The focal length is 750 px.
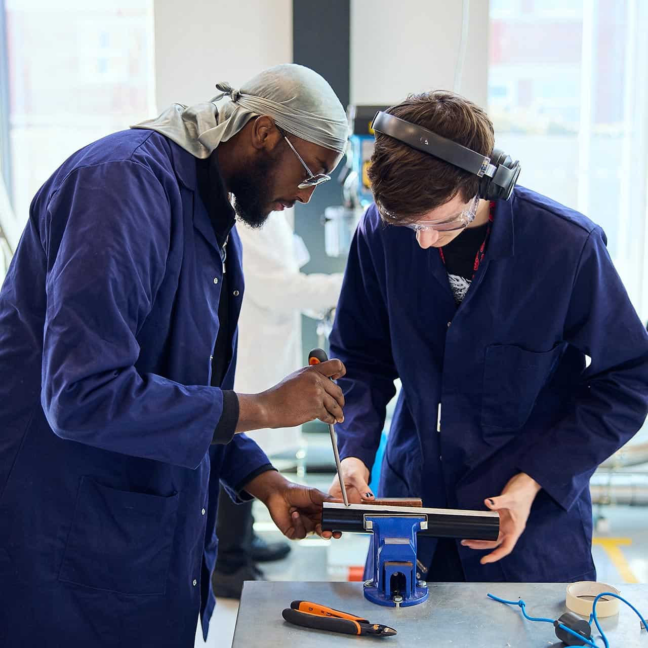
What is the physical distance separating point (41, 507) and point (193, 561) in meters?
0.27

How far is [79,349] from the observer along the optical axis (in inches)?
38.4

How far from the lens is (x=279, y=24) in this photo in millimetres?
3361

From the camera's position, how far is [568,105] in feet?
11.5

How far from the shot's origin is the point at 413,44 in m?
3.35

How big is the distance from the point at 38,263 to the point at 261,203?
400 mm

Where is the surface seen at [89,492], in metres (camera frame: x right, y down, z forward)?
(-0.35, 0.26, 1.14)

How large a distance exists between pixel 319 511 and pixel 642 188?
277 cm

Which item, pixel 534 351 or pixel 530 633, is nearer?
pixel 530 633

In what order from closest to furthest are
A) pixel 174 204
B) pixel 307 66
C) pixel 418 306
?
pixel 174 204, pixel 418 306, pixel 307 66

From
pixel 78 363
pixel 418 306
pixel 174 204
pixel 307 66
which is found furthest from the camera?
pixel 307 66

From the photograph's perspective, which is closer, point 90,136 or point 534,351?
point 534,351

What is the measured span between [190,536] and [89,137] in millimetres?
2738

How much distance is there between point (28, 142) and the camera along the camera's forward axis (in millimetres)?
3537

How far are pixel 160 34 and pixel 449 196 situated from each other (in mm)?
2563

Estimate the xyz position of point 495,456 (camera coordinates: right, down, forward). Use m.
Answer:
(0.31, 0.24, 1.37)

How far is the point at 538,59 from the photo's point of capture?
3.48 m

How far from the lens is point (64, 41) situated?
3.46 metres

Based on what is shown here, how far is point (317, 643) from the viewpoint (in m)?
1.05

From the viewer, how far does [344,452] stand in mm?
1478

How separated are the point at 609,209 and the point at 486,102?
0.79 metres

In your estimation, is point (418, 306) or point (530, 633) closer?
point (530, 633)

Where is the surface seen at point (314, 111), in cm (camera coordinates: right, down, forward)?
(-2, -36, 128)
